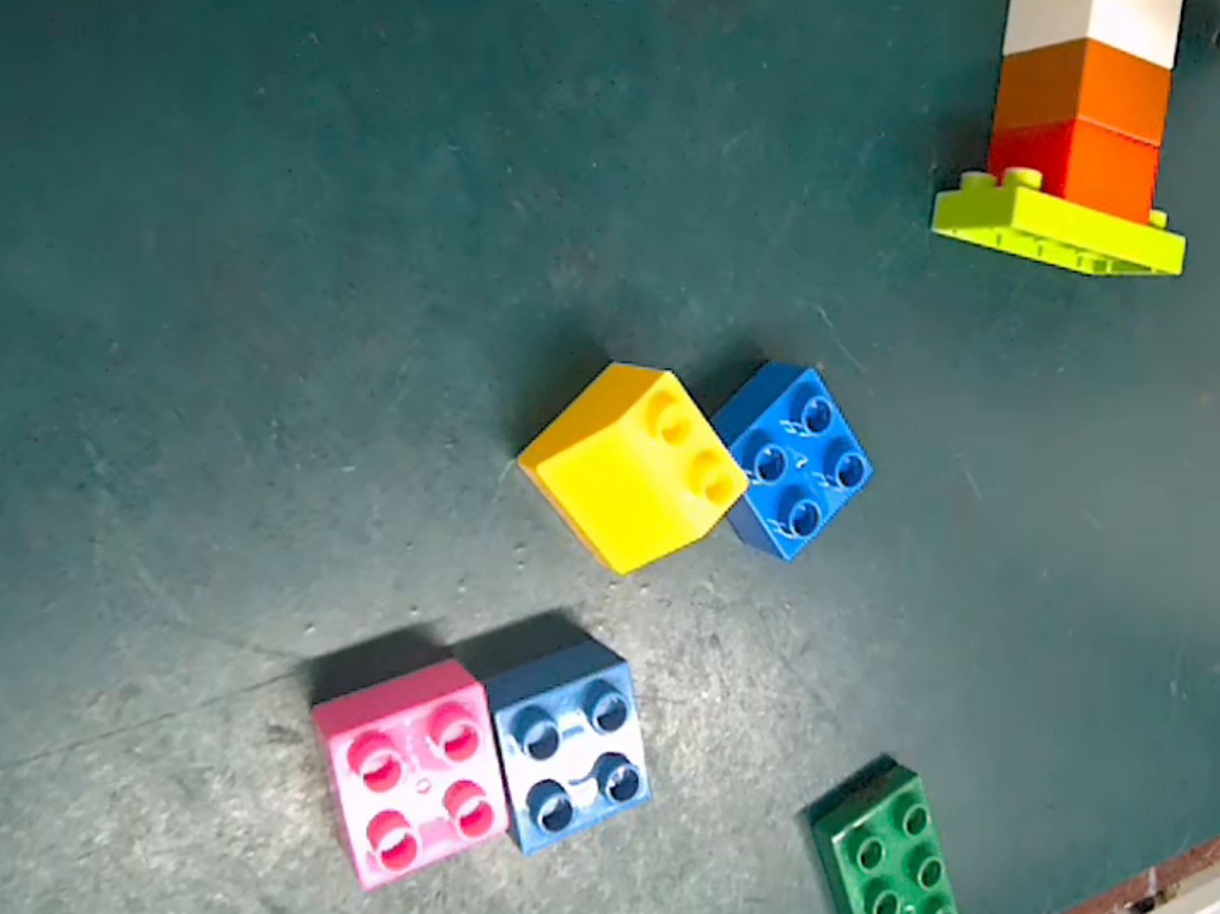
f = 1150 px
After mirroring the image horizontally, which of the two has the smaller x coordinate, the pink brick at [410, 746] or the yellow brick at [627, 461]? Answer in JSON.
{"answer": "the yellow brick"}
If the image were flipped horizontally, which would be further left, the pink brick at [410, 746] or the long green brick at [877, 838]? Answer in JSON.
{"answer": "the long green brick"}
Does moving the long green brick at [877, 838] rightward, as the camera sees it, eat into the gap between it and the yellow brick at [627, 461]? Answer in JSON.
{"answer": "no"}
